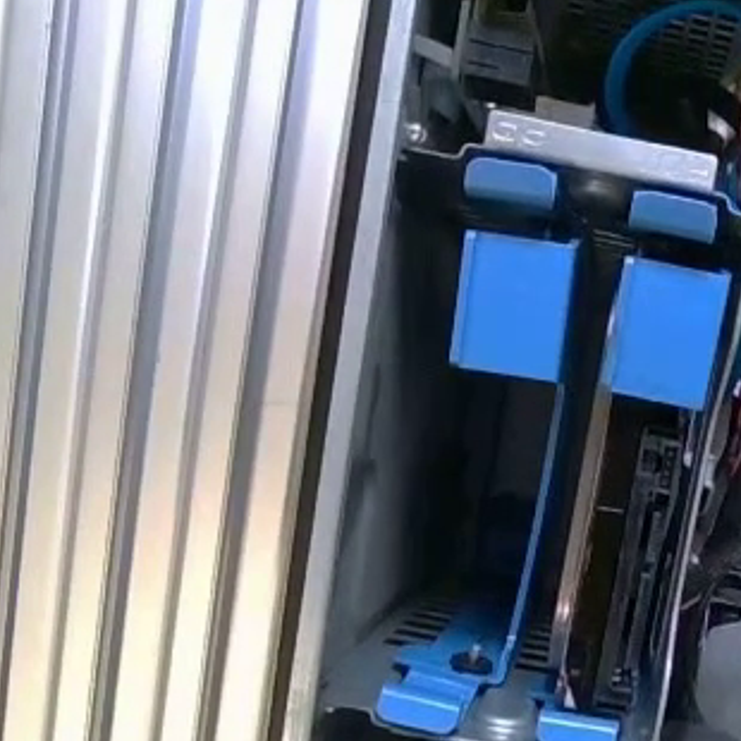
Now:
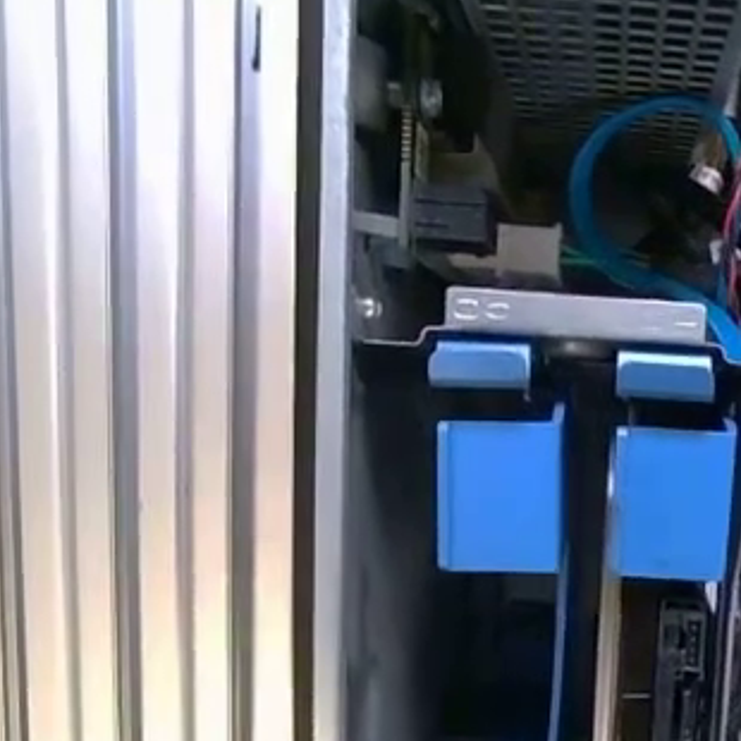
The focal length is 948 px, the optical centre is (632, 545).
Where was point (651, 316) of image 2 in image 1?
[668, 161]
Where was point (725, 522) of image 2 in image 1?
[710, 355]
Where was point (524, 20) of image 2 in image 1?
out of view
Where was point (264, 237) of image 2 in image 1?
[311, 116]
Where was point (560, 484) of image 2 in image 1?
[568, 302]
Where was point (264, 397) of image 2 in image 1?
[290, 267]
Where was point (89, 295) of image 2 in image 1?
[138, 147]
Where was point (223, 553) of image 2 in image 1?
[232, 410]
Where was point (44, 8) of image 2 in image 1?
out of view
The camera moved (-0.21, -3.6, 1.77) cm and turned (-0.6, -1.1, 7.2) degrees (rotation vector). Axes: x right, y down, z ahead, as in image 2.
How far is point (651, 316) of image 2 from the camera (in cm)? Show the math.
In image 1: (668, 161)
Lens distortion: small
Corrected for the turn = (668, 161) rotated by (0.6, 1.1, -7.2) degrees = (637, 147)
Disparity in y = 147 - 316 = -169 px
Pixels from centre = 147 - 545 = -398 px
Depth = (focal length × move down - pixels from centre × move ahead) / disparity = (948 × (-3.6) - (-398) × 1.77) / (-169) = (-3412.8 - (-704.46)) / (-169) = -2708.34 / (-169) = 16.0 cm
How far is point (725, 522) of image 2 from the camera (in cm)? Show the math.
In image 1: (710, 355)
Lens distortion: small
Corrected for the turn = (710, 355) rotated by (0.6, 1.1, -7.2) degrees = (703, 335)
Disparity in y = 335 - 522 = -187 px
Pixels from centre = 335 - 545 = -210 px
Depth = (focal length × move down - pixels from centre × move ahead) / disparity = (948 × (-3.6) - (-210) × 1.77) / (-187) = (-3412.8 - (-371.7)) / (-187) = -3041.1 / (-187) = 16.3 cm
